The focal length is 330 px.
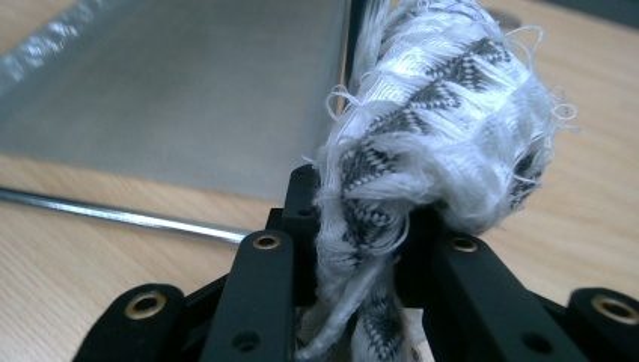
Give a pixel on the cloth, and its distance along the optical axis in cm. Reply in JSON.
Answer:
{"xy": [437, 106], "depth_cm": 6.9}

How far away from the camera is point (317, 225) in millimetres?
78

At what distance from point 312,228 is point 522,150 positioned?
0.052 meters

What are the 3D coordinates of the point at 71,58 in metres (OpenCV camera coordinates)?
(-0.201, -0.100, 0.264)

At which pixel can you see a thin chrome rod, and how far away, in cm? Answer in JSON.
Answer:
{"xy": [113, 216], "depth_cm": 18.1}

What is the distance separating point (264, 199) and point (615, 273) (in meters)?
0.204

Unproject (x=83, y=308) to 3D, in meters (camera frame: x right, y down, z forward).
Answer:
(-0.109, 0.059, 0.151)

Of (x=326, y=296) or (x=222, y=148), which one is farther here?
(x=222, y=148)

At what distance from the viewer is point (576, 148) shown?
0.246 meters

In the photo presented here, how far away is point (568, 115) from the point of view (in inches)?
10.52

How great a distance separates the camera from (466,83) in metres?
0.072

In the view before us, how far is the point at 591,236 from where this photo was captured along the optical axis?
0.650 feet

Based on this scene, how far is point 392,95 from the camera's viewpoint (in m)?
0.071

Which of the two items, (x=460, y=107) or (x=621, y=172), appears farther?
(x=621, y=172)

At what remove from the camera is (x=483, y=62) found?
0.074 m

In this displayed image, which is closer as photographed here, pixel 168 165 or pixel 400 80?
pixel 400 80

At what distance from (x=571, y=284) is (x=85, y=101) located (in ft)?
1.091

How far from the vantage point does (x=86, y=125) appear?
8.69 inches
